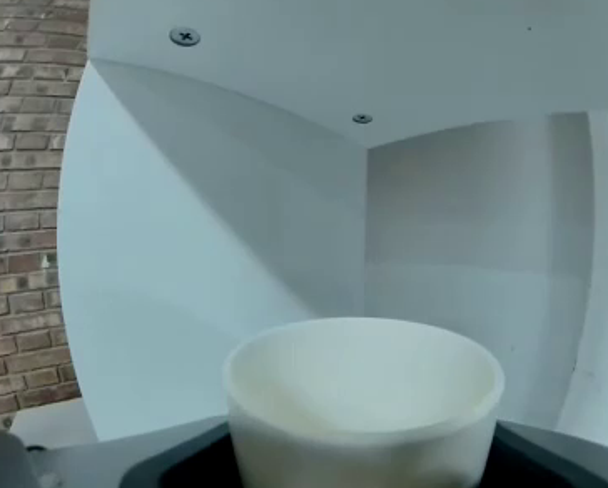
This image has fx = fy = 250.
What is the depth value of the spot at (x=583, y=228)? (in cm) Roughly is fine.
14 centimeters
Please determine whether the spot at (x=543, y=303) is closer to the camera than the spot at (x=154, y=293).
no
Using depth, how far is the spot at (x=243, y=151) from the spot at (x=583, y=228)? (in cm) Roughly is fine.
28 centimeters
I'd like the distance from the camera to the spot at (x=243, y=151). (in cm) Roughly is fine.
17 centimeters
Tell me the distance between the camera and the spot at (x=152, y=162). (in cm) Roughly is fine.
14 centimeters
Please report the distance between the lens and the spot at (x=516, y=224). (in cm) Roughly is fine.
19 centimeters
